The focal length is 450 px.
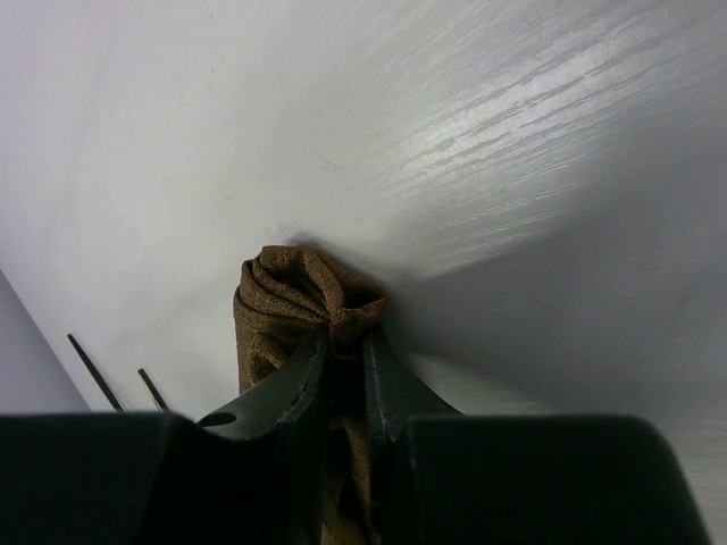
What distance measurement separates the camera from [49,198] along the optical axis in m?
0.313

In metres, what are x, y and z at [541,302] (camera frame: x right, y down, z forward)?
(0.043, 0.007, 0.109)

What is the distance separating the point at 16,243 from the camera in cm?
43.9

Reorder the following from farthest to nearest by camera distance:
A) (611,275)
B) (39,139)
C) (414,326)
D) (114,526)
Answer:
(39,139)
(414,326)
(611,275)
(114,526)

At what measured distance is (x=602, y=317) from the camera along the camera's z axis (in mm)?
101

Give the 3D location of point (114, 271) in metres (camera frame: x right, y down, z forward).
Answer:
(-0.167, -0.003, 0.296)

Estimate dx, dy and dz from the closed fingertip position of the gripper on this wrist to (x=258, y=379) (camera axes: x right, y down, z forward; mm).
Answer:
(-32, 17, 7)

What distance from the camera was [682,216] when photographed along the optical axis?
0.083 m

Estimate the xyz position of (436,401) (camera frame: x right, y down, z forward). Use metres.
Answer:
(0.013, 0.023, 0.083)

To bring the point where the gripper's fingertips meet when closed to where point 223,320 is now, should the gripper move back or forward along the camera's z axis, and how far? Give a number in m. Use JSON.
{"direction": "forward", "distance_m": 0.074}

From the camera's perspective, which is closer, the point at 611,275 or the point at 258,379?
the point at 611,275

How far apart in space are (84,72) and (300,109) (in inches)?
5.43

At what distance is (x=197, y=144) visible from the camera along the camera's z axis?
17.2cm

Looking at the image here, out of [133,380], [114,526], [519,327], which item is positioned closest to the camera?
[114,526]

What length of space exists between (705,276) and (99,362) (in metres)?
0.487

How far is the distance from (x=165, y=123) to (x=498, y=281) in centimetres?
14.6

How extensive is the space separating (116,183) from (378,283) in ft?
0.558

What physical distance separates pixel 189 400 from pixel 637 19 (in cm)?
31.8

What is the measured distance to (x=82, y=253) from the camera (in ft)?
1.052

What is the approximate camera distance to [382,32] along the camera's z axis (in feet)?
0.343

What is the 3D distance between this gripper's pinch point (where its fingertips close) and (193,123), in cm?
9.8

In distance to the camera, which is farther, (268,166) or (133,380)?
(133,380)

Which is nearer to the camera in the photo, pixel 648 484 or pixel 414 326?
pixel 648 484

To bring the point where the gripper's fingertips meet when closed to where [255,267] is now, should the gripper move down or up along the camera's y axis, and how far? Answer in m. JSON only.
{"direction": "up", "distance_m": 0.022}

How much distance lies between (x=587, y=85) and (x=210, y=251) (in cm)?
16.3

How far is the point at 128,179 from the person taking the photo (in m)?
0.221

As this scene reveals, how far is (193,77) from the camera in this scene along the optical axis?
0.509 feet
